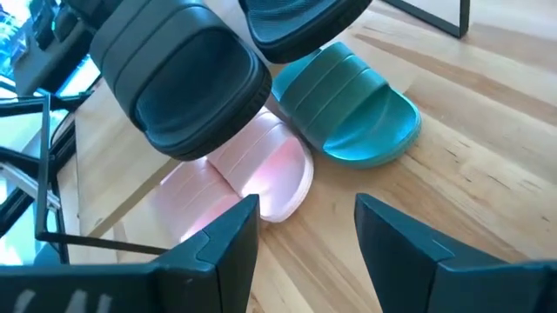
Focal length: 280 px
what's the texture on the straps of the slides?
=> The straps have wide raised bands separated by grooves running across them.
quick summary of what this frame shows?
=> A wrist or gripper camera view of slide sandals in different colors on a wooden surface, with dark gripper jaws along the bottom edge.
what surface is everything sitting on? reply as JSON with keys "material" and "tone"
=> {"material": "wood", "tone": "light"}
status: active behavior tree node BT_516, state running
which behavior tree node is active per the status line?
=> BT_516
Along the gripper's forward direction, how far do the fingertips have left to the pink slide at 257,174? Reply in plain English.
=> 0.186 meters more.
